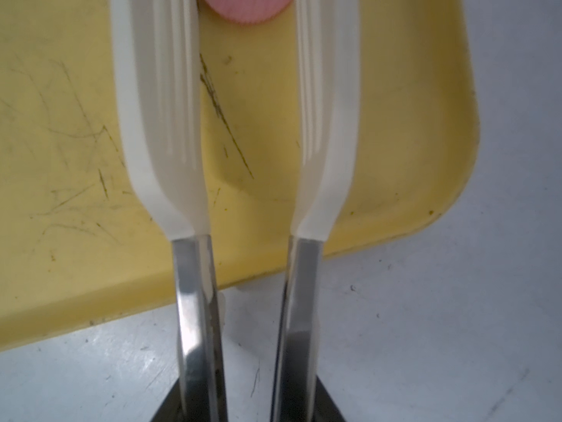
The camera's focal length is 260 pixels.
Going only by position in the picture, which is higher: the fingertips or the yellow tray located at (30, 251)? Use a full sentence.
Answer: The yellow tray located at (30, 251) is higher in the picture.
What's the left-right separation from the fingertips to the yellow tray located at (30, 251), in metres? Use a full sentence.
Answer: The lateral shift required before the jaws line up with the yellow tray located at (30, 251) is 0.090 metres left.
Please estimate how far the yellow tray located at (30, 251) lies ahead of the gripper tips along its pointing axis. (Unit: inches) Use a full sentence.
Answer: Looking down the gripper's axis, the fingertips are behind the yellow tray located at (30, 251) by 1.1 inches.
